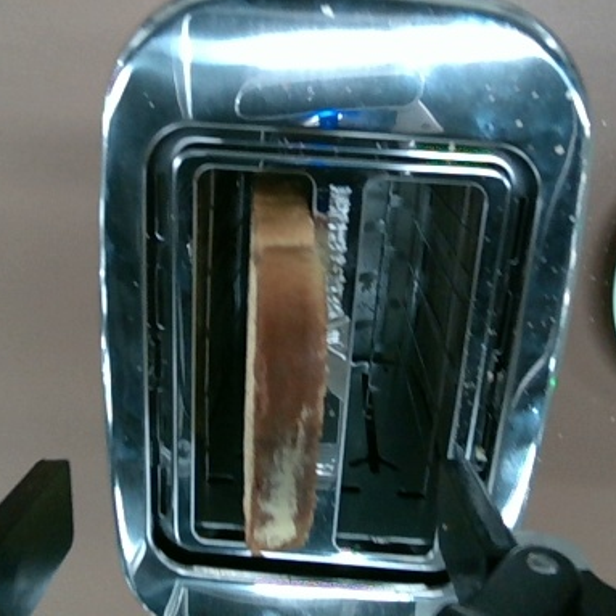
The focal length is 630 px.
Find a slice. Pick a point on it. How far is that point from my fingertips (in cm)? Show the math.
Where the fingertips would meet: at (257, 472), depth ~ 16.4 cm
Slice: at (285, 365), depth ~ 15.5 cm
Forward = object depth - fingertip depth = 15.5 - 16.4 = -0.9 cm
Right of the fingertips ~ 0.8 cm
Down from the fingertips ~ -3.0 cm
Total distance = sqrt(forward**2 + right**2 + down**2) = sqrt((-0.9)**2 + 0.8**2 + (-3.0)**2) = 3.2 cm
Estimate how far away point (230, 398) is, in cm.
22.7
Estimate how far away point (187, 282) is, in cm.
20.0
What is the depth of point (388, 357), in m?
0.263
